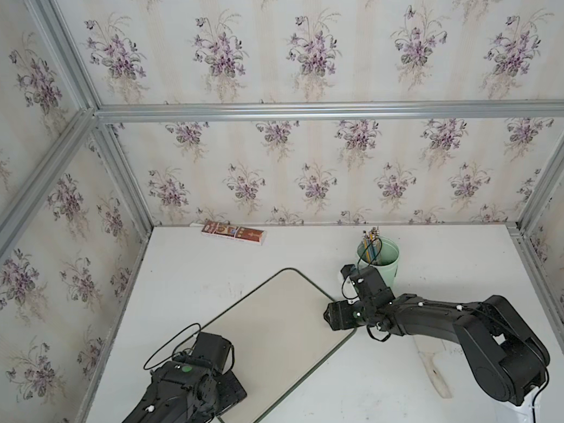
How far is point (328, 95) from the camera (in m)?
0.971
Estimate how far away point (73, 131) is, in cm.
87.0
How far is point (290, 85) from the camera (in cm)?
95.2
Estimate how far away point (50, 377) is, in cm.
83.4
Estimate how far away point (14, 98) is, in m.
0.750
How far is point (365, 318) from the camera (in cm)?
85.7
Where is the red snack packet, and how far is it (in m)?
(211, 228), 1.205 m
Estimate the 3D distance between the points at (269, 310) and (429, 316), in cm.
50.0
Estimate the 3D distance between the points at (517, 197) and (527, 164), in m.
0.121
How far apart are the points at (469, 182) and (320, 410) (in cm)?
77.8
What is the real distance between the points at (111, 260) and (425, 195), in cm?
92.0
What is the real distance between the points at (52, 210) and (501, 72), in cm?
105.8
